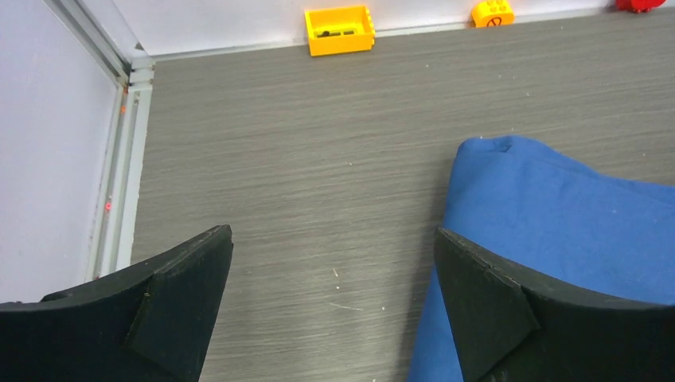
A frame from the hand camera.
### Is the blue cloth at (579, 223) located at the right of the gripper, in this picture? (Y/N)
Y.

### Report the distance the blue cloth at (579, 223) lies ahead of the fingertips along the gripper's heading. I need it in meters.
0.107 m.

